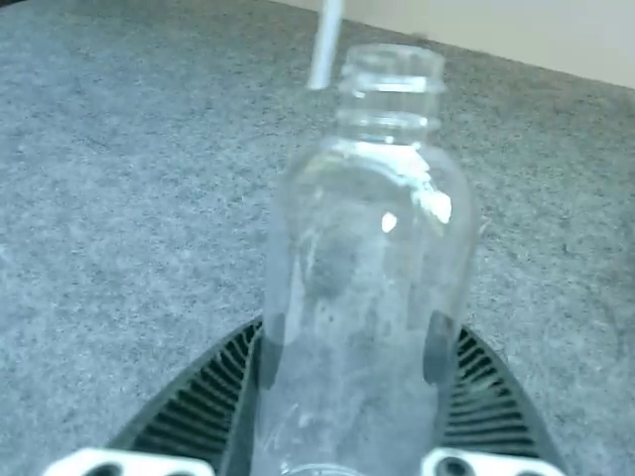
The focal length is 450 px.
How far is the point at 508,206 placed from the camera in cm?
26.9

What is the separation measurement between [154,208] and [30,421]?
0.430 feet

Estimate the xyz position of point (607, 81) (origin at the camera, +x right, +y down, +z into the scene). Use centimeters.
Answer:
(23.0, -12.9, 37.0)

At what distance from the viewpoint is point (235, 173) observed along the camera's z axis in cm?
29.6

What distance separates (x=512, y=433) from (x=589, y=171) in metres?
0.261

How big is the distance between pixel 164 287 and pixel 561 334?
19.6cm

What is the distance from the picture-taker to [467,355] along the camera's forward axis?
0.106 m

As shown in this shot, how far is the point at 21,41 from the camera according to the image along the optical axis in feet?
1.491

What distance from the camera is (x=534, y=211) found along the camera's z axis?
0.871 feet

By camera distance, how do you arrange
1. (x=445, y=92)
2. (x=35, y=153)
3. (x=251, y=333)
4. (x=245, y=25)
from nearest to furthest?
1. (x=251, y=333)
2. (x=35, y=153)
3. (x=445, y=92)
4. (x=245, y=25)

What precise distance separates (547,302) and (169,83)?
1.096 feet

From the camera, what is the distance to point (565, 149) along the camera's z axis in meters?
0.308

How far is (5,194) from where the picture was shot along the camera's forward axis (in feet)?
0.938

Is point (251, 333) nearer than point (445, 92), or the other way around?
point (251, 333)

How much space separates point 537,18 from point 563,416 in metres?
0.329

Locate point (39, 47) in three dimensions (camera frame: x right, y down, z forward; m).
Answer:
(-0.288, -0.190, 0.443)

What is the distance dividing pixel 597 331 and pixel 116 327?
22.7 centimetres

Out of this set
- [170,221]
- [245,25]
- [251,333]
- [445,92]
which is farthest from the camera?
[245,25]

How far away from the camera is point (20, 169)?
30.4cm

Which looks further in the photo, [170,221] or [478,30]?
[478,30]

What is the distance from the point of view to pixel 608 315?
0.707 feet

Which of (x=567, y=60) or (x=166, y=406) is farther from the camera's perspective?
(x=567, y=60)

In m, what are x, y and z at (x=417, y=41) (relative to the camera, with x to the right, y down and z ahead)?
(0.086, -0.191, 0.435)
